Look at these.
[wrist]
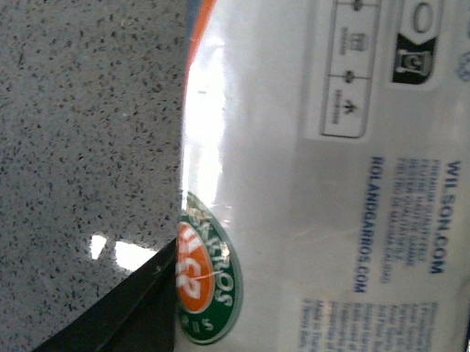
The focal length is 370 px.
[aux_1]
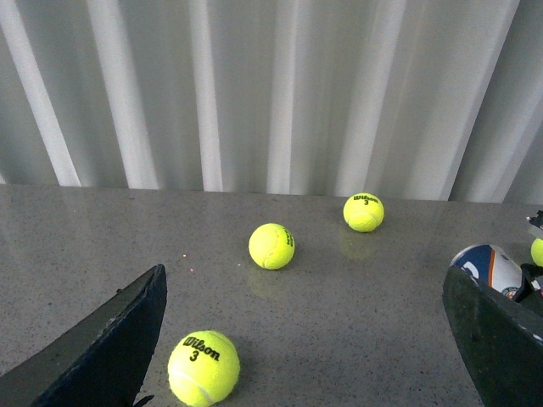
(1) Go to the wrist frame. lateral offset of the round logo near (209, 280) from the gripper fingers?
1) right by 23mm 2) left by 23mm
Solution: 2) left by 23mm
